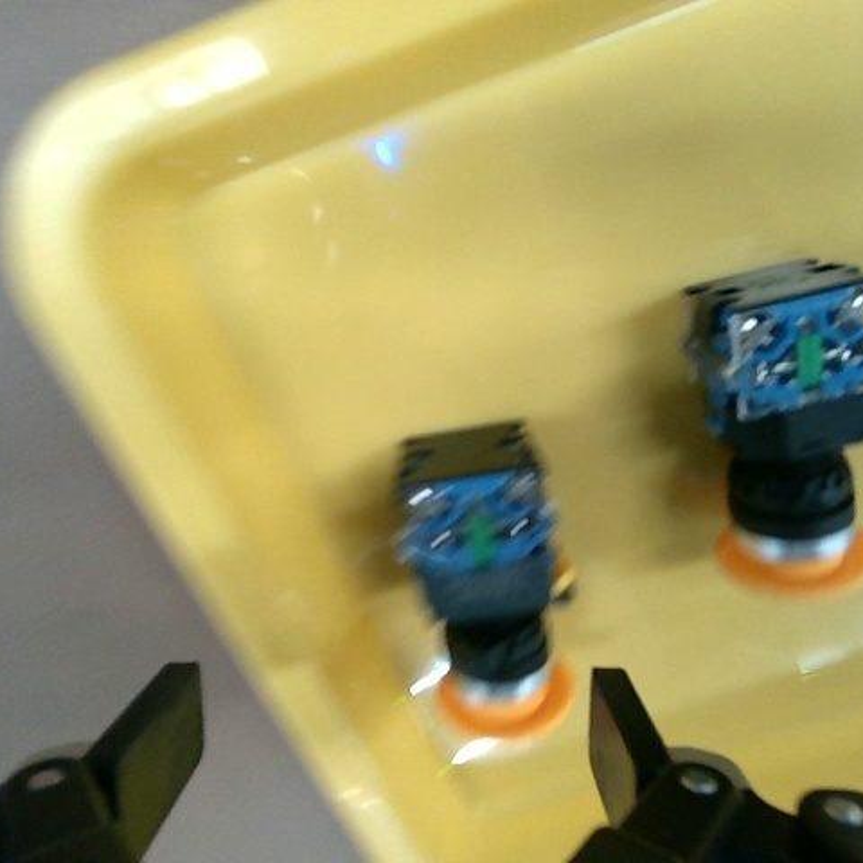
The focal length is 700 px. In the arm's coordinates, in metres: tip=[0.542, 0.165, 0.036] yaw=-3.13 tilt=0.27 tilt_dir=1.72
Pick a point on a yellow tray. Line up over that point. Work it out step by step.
Yellow tray: at (311, 232)
Going straight down, the gripper lands at: (406, 586)
Error right in the image ≈ -0.019 m
Error up in the image ≈ 0.100 m
Image right, in the arm's axes = (cos(yaw), sin(yaw)) = (cos(-3.13), sin(-3.13)) = (-1.000, -0.012)
Image up, in the arm's axes = (-sin(yaw), cos(yaw)) = (0.012, -1.000)
Move = error right × image right + error up × image up = -0.019 × (-1.000, -0.012) + 0.100 × (0.012, -1.000) = (0.020, -0.100) m
Target = tip + move = (0.542, 0.165) + (0.020, -0.100) = (0.562, 0.065) m
Length of the move = √(0.020² + (-0.100)²) = 0.102 m
Lined up already (within 0.02 m)? 0.102 ≥ 0.02, so no
